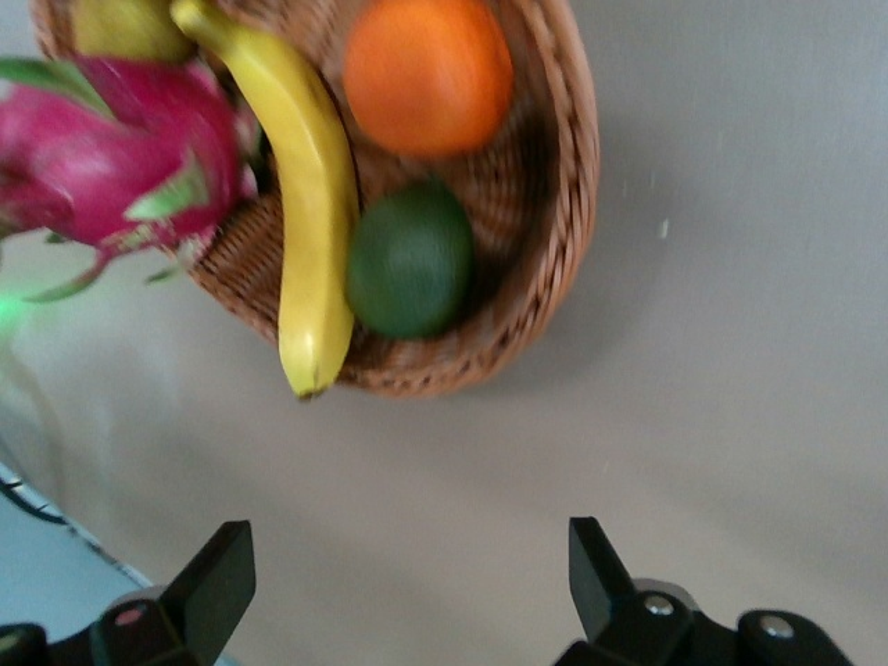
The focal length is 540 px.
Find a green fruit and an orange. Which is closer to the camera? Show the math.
Green fruit: pixel (411, 261), depth ≈ 25.4 cm
Orange: pixel (428, 74), depth ≈ 20.8 cm
Comparison: 20.8 < 25.4
Closer: orange
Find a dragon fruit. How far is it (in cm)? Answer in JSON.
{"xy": [120, 132], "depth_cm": 24.4}
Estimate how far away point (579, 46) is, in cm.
19.7
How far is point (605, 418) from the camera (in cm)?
32.0
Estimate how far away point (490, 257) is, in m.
0.297
